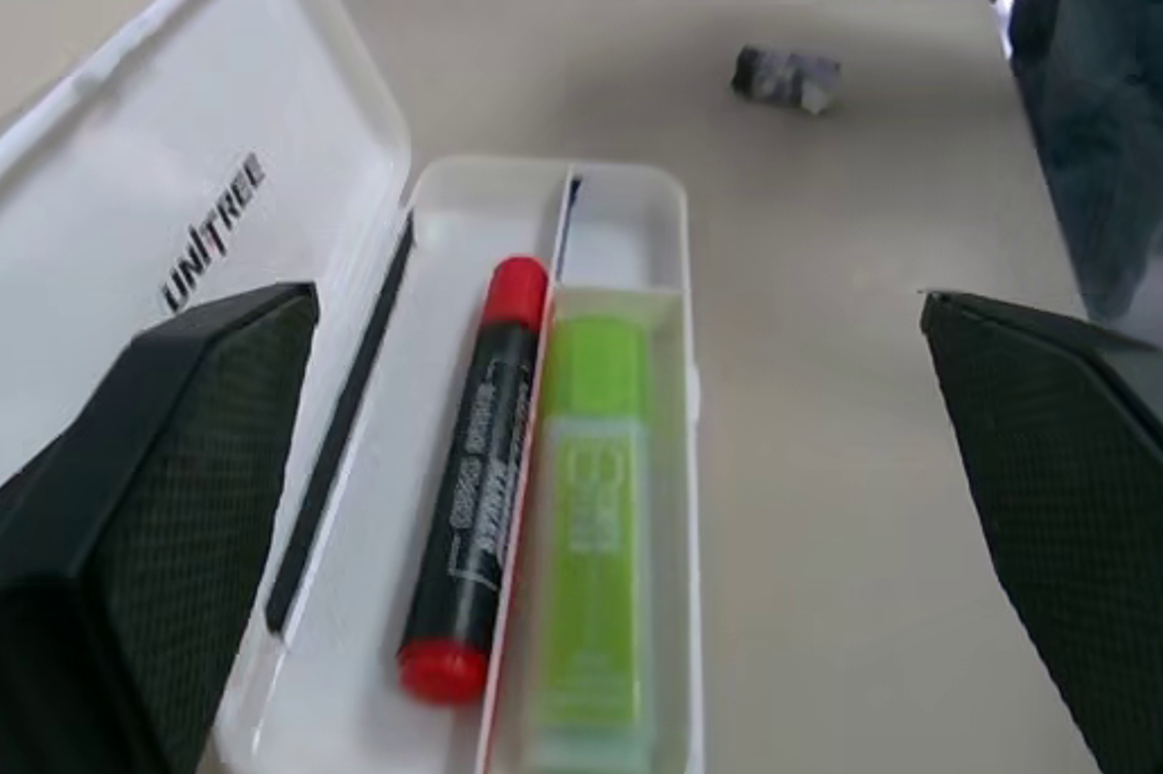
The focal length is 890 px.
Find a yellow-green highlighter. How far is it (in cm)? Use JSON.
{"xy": [592, 707], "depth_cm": 17.2}
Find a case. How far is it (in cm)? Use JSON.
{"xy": [220, 156], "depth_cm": 20.9}
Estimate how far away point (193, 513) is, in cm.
6.8
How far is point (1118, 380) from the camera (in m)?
0.070
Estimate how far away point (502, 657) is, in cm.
18.0
